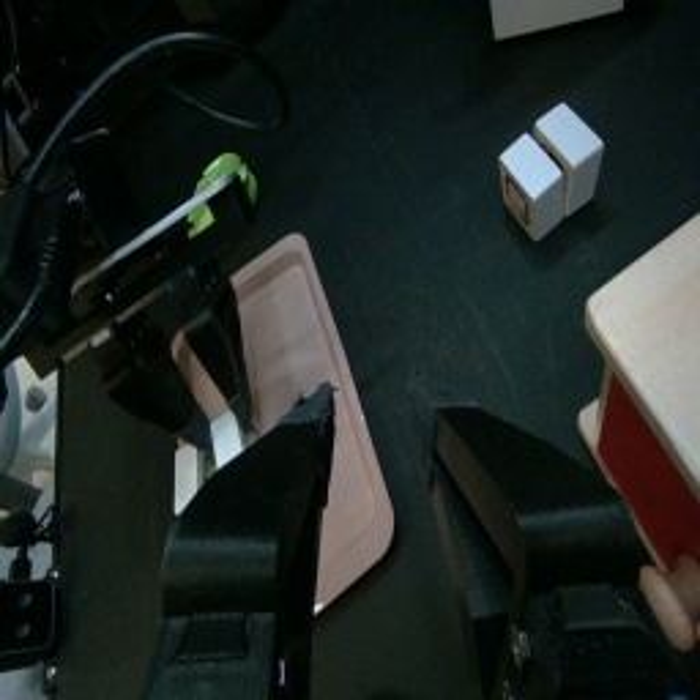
range the surface at <600, 94> to the surface at <471, 173> (cm)	9.6
closest to lens, the surface at <665, 118> or the surface at <91, 471>	surface at <665, 118>
farther from camera (the surface at <575, 192> vs the surface at <108, 550>)	surface at <108, 550>
